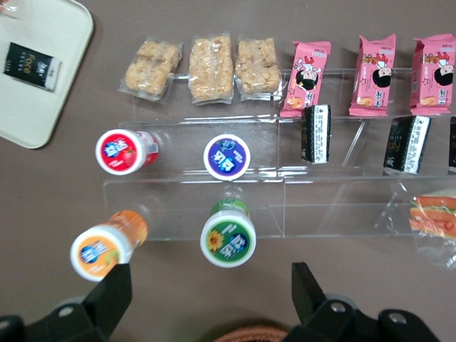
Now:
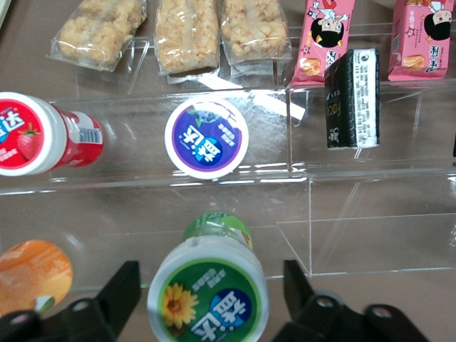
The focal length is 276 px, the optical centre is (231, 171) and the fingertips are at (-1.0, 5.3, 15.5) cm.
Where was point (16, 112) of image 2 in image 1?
[123, 140]
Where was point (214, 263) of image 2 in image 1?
[232, 222]
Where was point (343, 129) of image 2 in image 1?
[307, 151]
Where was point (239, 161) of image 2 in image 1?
[244, 172]
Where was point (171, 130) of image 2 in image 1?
[207, 153]
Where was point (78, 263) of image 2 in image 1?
[150, 224]
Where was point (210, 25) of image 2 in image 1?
[228, 70]
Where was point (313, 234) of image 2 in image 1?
[286, 213]
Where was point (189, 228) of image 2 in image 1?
[215, 207]
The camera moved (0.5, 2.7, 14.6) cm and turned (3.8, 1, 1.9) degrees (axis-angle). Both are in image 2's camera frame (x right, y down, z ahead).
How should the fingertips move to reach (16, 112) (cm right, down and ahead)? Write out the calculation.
Match in image 1: (123, 140)
Lens distortion: small
With the camera's turn undone = (123, 140) rotated by (-3.8, -1, -1.9) degrees = (117, 162)
Disparity in x = 117 − 16 = 101 px
Pixels from centre = 117 − 231 = -114 px
Depth = (focal length × move right − pixels from centre × move ahead) / disparity = (276 × 0.5 − (-114) × 14.6) / 101 = (138 − (-1664.4)) / 101 = 1802.4 / 101 = 17.8 cm
Right of the camera ≈ -14.1 cm
Down from the camera ≈ -3.9 cm
Offset = (right, down, depth) − fingertips = (-14.1, -3.9, 17.8) − (-1.0, 5.3, 15.5) = (-13.1, -9.2, 2.3) cm
Between the fingers? no
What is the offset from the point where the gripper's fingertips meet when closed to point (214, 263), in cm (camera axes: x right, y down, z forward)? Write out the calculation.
Match in image 1: (232, 222)
Lens distortion: small
With the camera's turn undone = (232, 222) rotated by (-3.8, -1, -1.9) degrees = (229, 241)
Disparity in y = 241 − 263 = -22 px
Pixels from centre = 241 − 171 = 70 px
Depth = (focal length × move down − pixels from centre × move ahead) / disparity = (276 × 2.7 − 70 × 14.6) / (-22) = (745.2 − 1022) / (-22) = -276.8 / (-22) = 12.6 cm
Right of the camera = (x − centre x) × depth / focal length = (214 − 231) × 12.6 / 276 = -0.8 cm
Down from the camera = (y − centre y) × depth / focal length = (263 − 171) × 12.6 / 276 = 4.2 cm
Offset = (right, down, depth) − fingertips = (-0.8, 4.2, 12.6) − (-1.0, 5.3, 15.5) = (0.2, -1.1, -2.9) cm
Between the fingers? maybe
